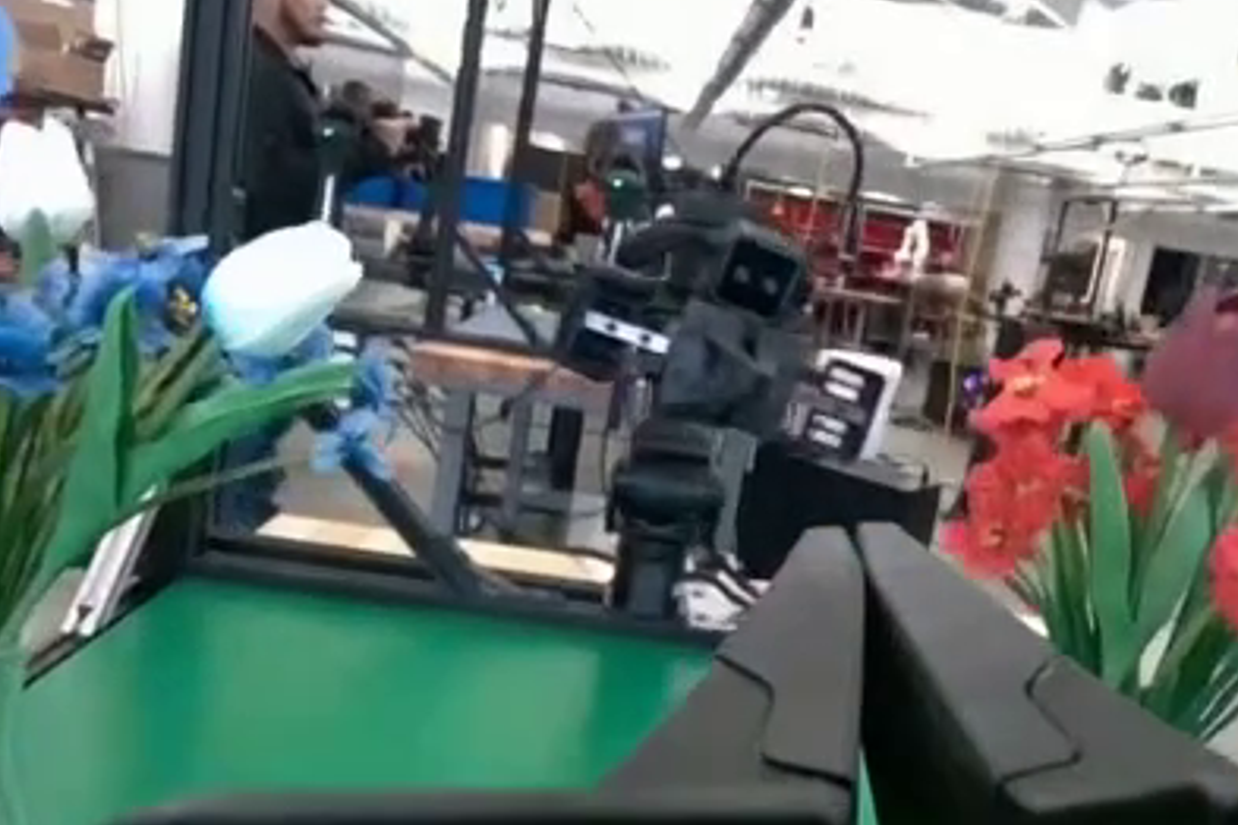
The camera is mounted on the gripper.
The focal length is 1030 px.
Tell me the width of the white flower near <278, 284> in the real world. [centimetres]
It's about 3.0 centimetres across.
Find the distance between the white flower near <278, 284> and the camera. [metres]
The depth is 0.301 metres.
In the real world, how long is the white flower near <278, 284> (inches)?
Around 1.9 inches, longest side.
